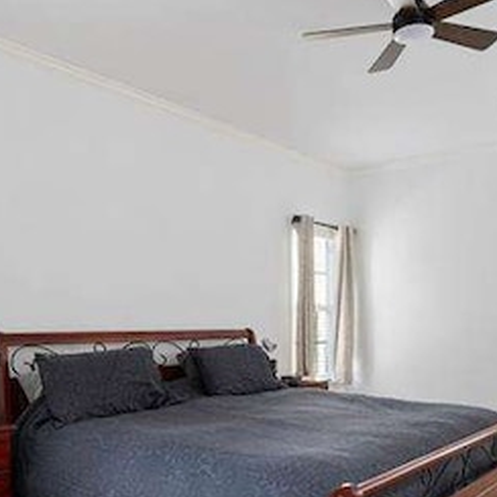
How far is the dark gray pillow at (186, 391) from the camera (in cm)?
402.5
